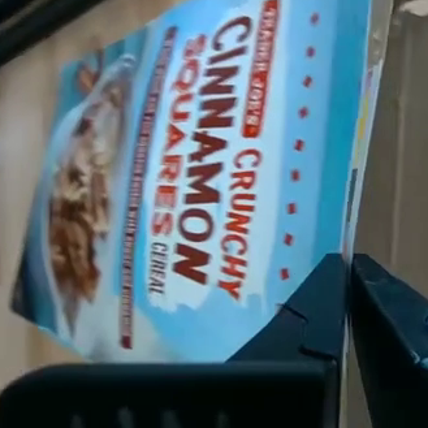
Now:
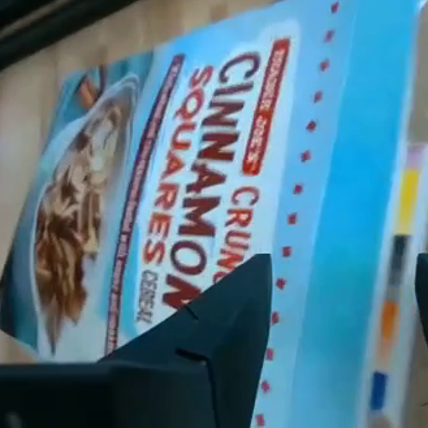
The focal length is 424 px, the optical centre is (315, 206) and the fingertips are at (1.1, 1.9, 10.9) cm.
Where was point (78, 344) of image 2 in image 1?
[95, 322]
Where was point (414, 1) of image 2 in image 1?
out of view
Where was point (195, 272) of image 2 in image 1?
[203, 239]
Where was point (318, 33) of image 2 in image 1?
out of view
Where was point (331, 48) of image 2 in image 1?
[320, 2]
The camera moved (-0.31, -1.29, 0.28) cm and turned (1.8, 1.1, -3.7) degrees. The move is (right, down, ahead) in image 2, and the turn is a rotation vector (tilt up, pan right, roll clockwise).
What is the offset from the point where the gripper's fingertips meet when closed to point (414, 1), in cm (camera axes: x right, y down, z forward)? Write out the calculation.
Same point in image 1: out of view, so can't triangulate
Estimated depth ≈ 12.5 cm
Right of the camera = (x − centre x) × depth ÷ focal length = (414 − 315) × 12.5 ÷ 424 = 2.9 cm
Down from the camera = (y − centre y) × depth ÷ focal length = (1 − 206) × 12.5 ÷ 424 = -6.0 cm
From the fingertips = (right, down, depth) − fingertips = (2.9, -6.0, 12.5) − (1.1, 1.9, 10.9) = (1.8, -7.9, 1.6) cm
If I closed now, would that point be between the fingertips? no
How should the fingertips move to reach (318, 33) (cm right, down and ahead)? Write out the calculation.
Same point in image 1: out of view, so can't triangulate
Estimated depth ≈ 14.4 cm
Right of the camera = (x − centre x) × depth ÷ focal length = (318 − 315) × 14.4 ÷ 424 = 0.1 cm
Down from the camera = (y − centre y) × depth ÷ focal length = (33 − 206) × 14.4 ÷ 424 = -5.9 cm
From the fingertips = (right, down, depth) − fingertips = (0.1, -5.9, 14.4) − (1.1, 1.9, 10.9) = (-1.0, -7.8, 3.5) cm
If I closed now, would that point be between the fingertips? no
